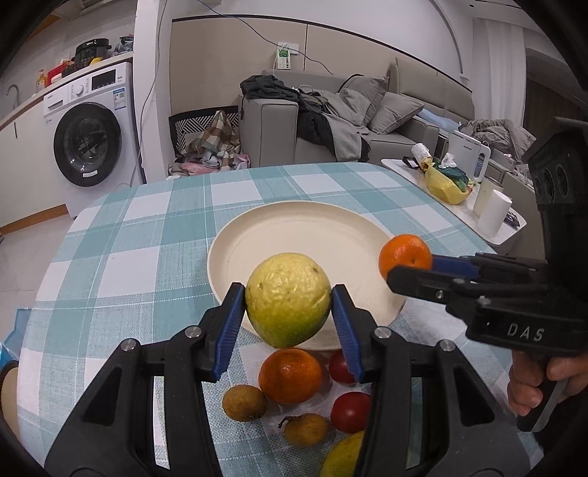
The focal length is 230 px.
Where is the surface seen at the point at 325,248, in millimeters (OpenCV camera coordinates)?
(43, 21, 256)

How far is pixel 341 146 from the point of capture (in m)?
1.099

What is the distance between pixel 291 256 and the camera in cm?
11.7

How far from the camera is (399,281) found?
0.129 m

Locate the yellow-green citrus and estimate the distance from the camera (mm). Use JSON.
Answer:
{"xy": [289, 299], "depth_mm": 100}

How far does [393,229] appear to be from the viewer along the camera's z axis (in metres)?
0.303

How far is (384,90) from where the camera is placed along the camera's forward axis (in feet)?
4.089

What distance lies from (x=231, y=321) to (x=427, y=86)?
281.3 centimetres

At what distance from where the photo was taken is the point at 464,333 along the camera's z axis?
16.1 centimetres

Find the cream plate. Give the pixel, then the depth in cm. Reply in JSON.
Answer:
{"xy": [294, 235], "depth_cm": 26.8}

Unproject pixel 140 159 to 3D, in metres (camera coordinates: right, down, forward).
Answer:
(-0.819, -0.396, 1.028)

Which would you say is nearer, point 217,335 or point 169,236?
point 217,335

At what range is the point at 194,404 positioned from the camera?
4.3 centimetres

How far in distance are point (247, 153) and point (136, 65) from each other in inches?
34.99

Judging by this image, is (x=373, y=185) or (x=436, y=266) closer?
(x=436, y=266)

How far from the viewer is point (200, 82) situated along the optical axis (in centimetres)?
130.0

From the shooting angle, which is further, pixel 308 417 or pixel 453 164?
pixel 453 164

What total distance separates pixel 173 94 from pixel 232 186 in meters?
1.483

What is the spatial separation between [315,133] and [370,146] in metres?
0.382
